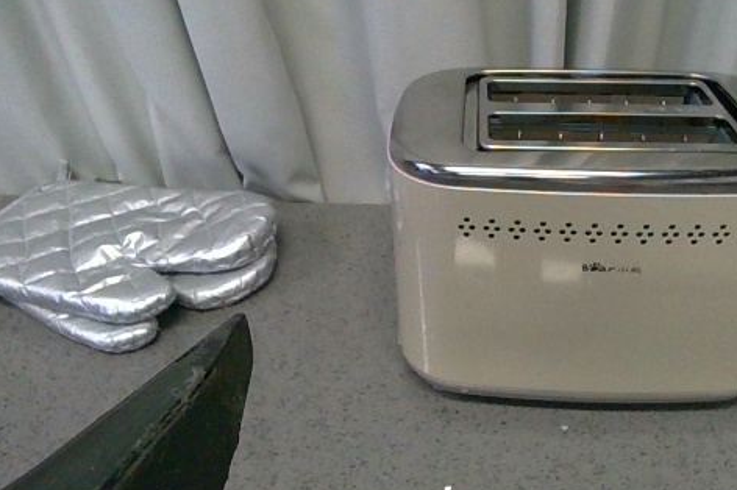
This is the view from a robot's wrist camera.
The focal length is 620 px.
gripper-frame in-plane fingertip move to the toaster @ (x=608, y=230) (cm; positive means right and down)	[8, 11]
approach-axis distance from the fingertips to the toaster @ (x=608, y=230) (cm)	20
